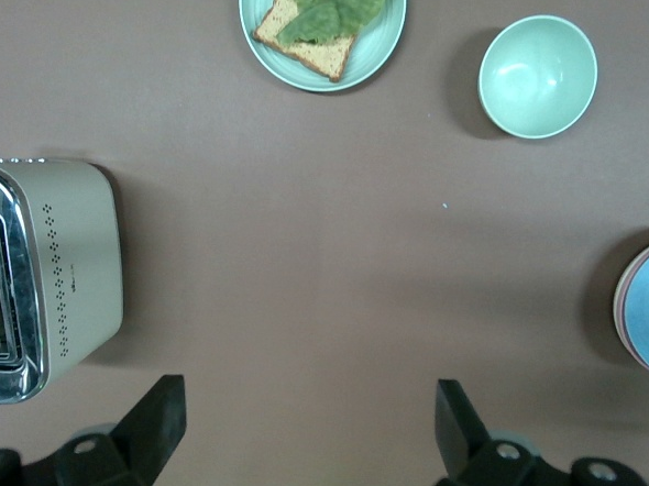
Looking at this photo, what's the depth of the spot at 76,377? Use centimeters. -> 63.8cm
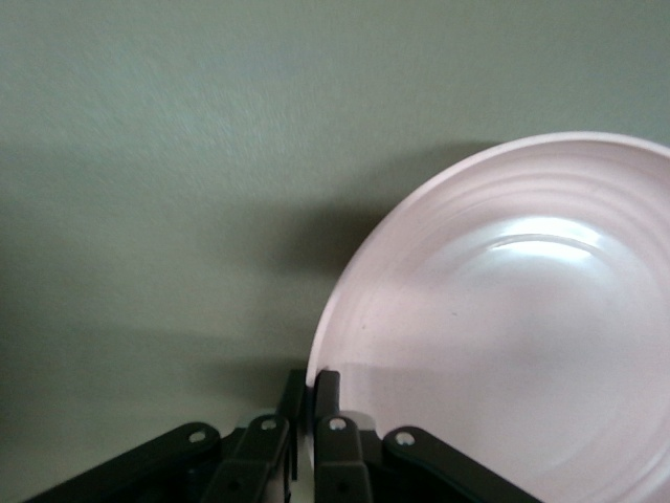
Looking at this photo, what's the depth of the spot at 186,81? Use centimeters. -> 16.3cm
